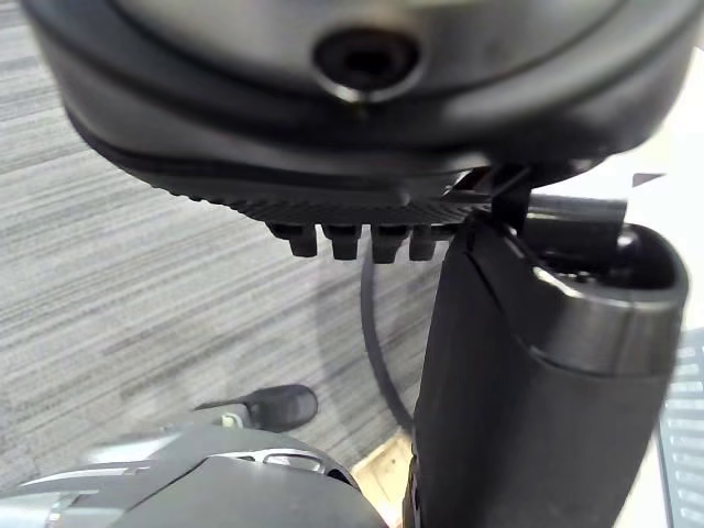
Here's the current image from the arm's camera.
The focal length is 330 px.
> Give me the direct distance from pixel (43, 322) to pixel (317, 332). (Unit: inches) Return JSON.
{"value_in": 16.1}
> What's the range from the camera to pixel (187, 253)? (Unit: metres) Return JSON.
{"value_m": 0.563}
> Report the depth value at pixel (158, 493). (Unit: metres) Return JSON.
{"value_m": 0.106}
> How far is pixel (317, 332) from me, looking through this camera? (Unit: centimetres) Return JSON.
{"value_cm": 57.4}
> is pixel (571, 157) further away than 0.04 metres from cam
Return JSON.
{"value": true}
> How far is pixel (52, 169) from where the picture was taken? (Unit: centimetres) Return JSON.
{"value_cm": 54.3}
